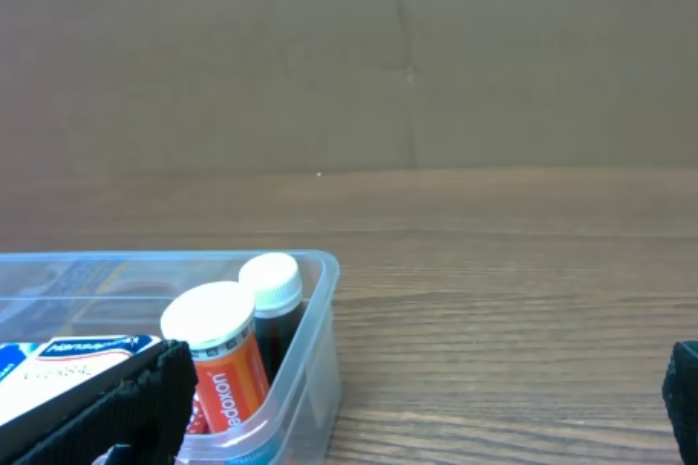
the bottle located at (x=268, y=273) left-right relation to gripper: Left.
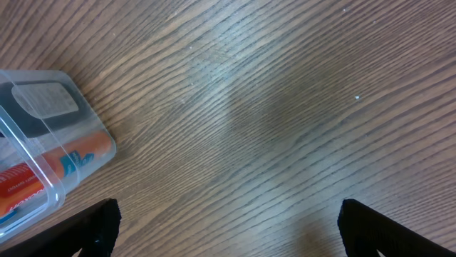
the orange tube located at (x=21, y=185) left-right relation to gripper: Left.
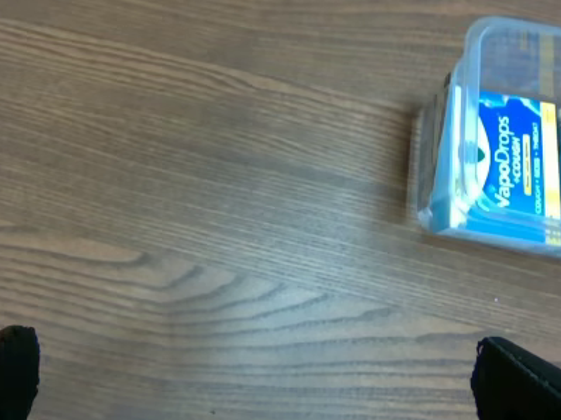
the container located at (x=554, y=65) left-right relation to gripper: Right.
